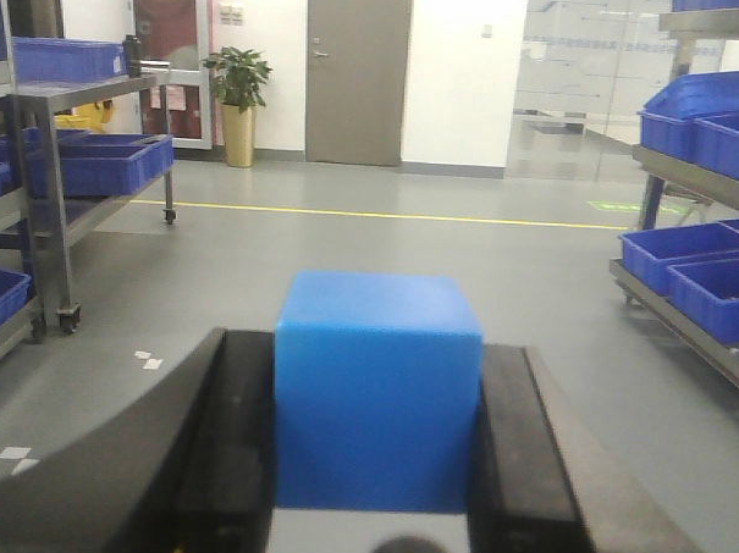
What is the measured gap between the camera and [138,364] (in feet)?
6.787

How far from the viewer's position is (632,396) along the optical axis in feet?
6.837

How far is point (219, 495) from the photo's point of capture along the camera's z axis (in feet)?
0.258

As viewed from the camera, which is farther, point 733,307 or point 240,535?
point 733,307

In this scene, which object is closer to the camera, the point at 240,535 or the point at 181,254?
the point at 240,535

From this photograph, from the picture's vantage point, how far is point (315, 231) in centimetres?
353.0

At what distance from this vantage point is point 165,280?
2.728m

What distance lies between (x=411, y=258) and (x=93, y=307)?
5.098 ft

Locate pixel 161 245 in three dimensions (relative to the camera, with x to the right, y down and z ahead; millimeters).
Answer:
(-1082, -161, 3133)

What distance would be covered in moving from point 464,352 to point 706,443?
209.2 cm

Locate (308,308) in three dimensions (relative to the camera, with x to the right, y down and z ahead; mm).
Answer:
(-10, 5, 95)

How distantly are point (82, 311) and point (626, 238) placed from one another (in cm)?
223.6

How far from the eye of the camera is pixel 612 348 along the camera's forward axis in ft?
7.854

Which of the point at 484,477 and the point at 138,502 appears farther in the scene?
the point at 484,477

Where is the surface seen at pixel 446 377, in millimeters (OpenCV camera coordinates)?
(12, 16, 94)

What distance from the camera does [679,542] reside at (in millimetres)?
68

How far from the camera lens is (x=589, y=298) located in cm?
284.4

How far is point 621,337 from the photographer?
2.479 m

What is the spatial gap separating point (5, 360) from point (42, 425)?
1.439ft

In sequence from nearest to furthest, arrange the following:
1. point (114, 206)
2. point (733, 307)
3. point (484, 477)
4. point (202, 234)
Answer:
point (484, 477) < point (733, 307) < point (114, 206) < point (202, 234)

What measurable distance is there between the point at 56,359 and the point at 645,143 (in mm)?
2370

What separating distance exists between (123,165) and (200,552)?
9.042 ft

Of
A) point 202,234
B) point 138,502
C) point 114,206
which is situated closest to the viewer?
point 138,502
